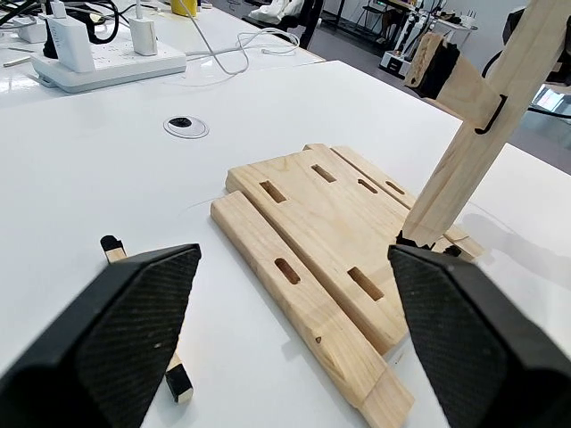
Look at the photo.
Can you tell how far the point at (99, 67) is from the camera? Use a full sentence. From the look of it, the point at (99, 67) is 39.5 cm from the camera.
Seen from the camera, which is farther off, the point at (281, 372) or the point at (264, 30)? Use a full sentence. In this photo, of the point at (281, 372) and the point at (264, 30), the more distant one is the point at (264, 30).
Tell me how far it is between the point at (116, 227) and the point at (343, 146). Use a full sentence. Measured point to point, the point at (116, 227) and the point at (343, 146) are 31.7 cm apart.
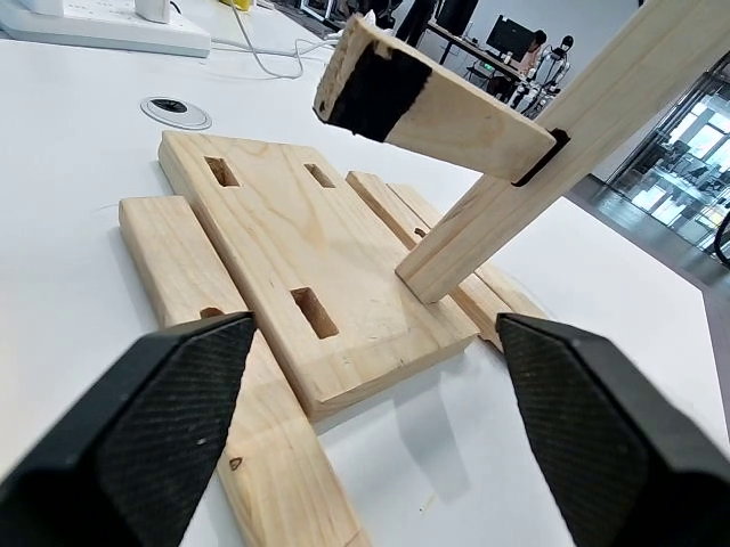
Can you tell how far the point at (222, 393) is from the camera? Use a full sentence. From the look of it, the point at (222, 393) is 8.0 cm from the camera.
Seen from the camera, which is farther off, the point at (152, 99) or the point at (520, 128)? Use a full sentence. In this photo, of the point at (152, 99) and the point at (520, 128), the more distant one is the point at (152, 99).
Tell me how far it is between the point at (634, 382) and the point at (522, 392). Use a full sentence. Measured point to point, the point at (634, 382) and the point at (522, 392) are 2.9 cm apart.
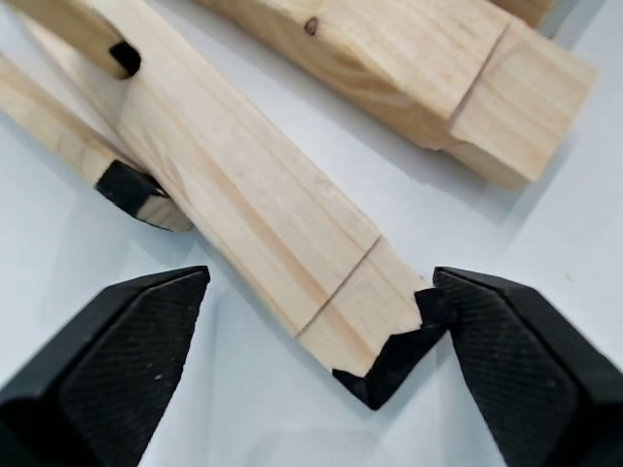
Can you tell how far the point at (74, 81) is from the camera? Use a full sentence. From the look of it, the point at (74, 81) is 10.8 cm from the camera.
Tell me how far it is between the point at (264, 262) and the point at (386, 64). Use a full sentence. Measured point to point, the point at (264, 262) and the point at (386, 64) are 6.9 cm apart.
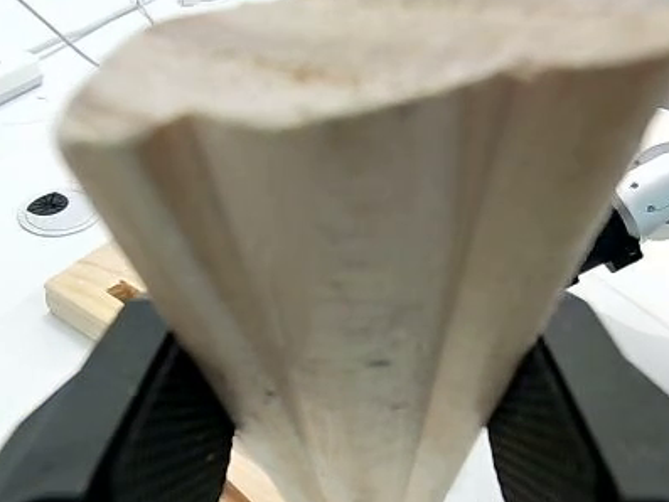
Can you tell how far the point at (508, 34) is from the camera? Use a full sentence. From the look of it, the point at (508, 34) is 4.1 cm from the camera.
Tell me how far it is between the point at (637, 229) and the point at (378, 339). Use a full sentence. Measured point to point, the point at (637, 229) and the point at (378, 339) are 31.7 cm apart.
